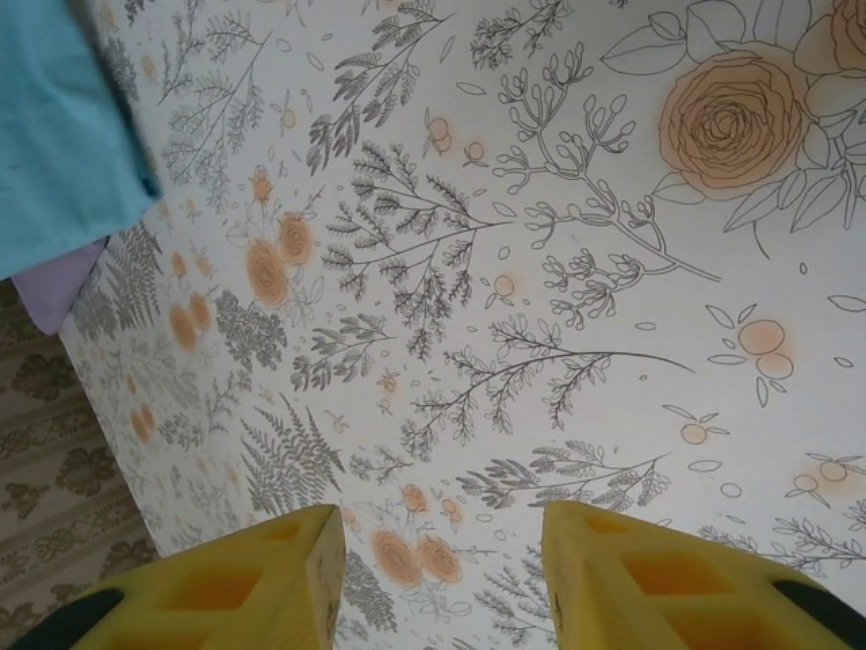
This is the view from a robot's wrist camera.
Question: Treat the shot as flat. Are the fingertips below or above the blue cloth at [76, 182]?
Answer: Below.

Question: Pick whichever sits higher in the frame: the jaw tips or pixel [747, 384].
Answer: Pixel [747, 384].

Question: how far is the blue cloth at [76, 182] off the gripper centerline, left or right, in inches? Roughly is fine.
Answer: Left by 11 in.

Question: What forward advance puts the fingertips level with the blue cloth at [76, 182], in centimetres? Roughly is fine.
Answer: ~33 cm.

